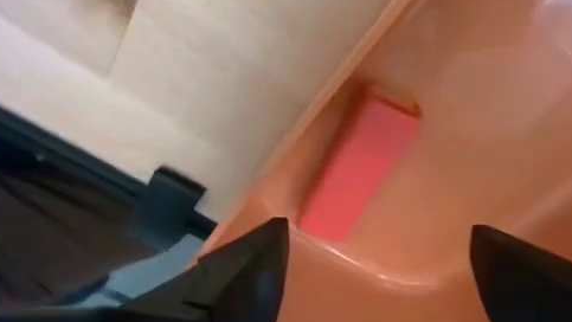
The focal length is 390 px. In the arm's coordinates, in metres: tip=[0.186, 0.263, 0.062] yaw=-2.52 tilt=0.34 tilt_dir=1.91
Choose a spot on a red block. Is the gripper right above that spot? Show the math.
Red block: at (355, 173)
Where the gripper would land: (385, 135)
Gap right in the image ≈ -0.011 m
Gap up in the image ≈ -0.019 m
Image right, in the arm's axes = (cos(yaw), sin(yaw)) = (cos(-2.52), sin(-2.52)) = (-0.813, -0.582)
Image up, in the arm's axes = (-sin(yaw), cos(yaw)) = (0.582, -0.813)
Move = gap right × image right + gap up × image up = -0.011 × (-0.813, -0.582) + (-0.019) × (0.582, -0.813) = (-0.002, 0.022) m
New position = tip + move = (0.186, 0.263) + (-0.002, 0.022) = (0.184, 0.285) m
Length of the move = √((-0.002)² + 0.022²) = 0.022 m
Lined up (within 0.02 m)? 0.022 ≥ 0.02, so no
